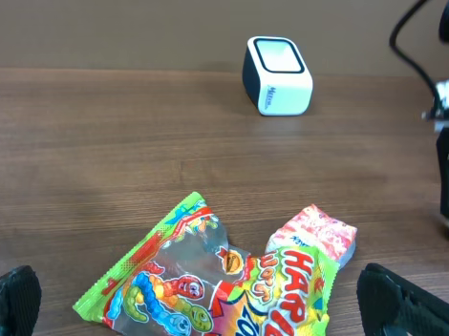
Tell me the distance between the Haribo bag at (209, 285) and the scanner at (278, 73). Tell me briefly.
The Haribo bag at (209, 285) and the scanner at (278, 73) sit about 369 millimetres from each other.
